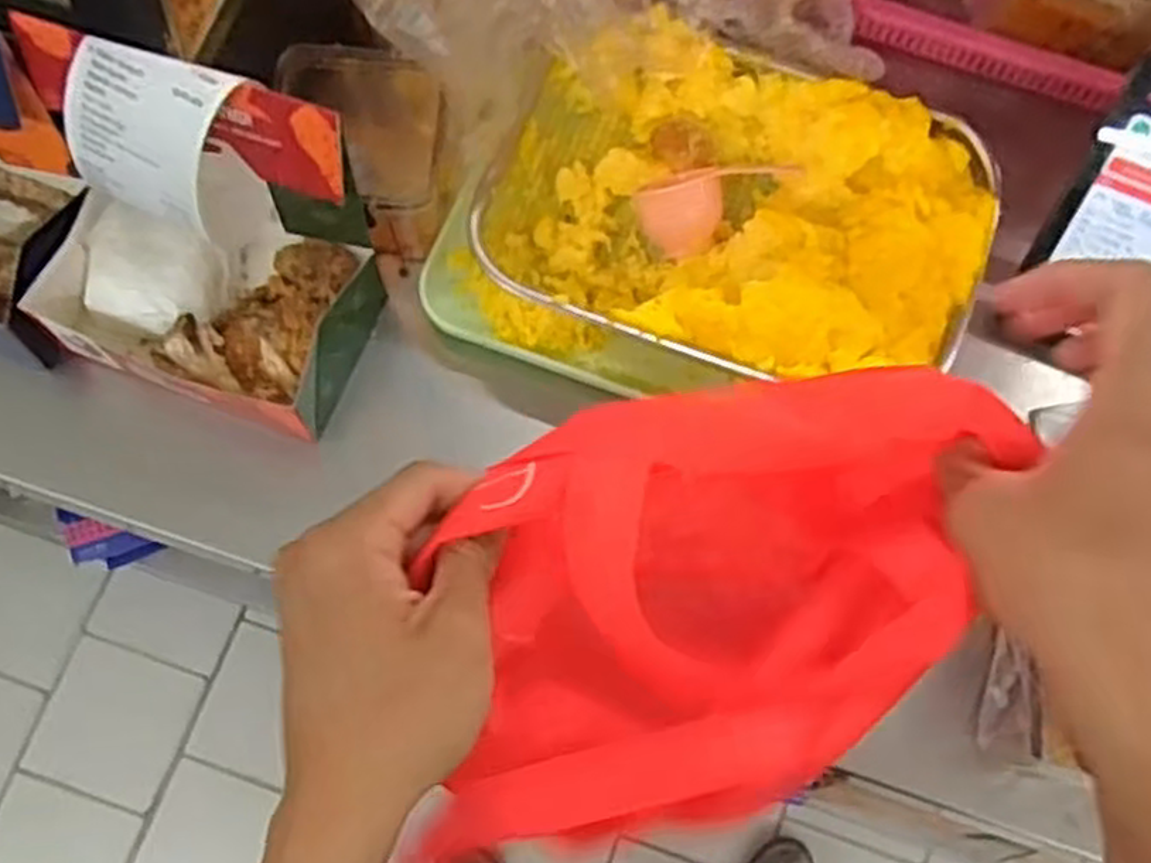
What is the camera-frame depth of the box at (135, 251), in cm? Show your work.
Edges: (15, 16), (317, 438)
Real span parallel to the image plane ≈ 28.8 cm
Span in the image = sqrt((317 - 15)^2 + (438 - 16)^2) = 519 px
Focal length ≈ 1000 px
Depth = focal length * real span / span in the image = 1000 * 28.8 / 519 = 55.5 cm
